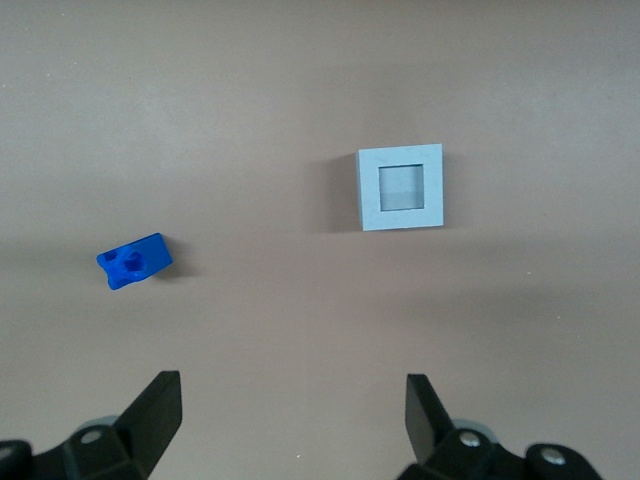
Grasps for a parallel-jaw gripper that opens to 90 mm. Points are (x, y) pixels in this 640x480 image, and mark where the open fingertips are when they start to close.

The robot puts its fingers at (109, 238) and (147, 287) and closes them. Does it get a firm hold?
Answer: Yes

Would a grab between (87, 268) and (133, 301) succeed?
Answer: No

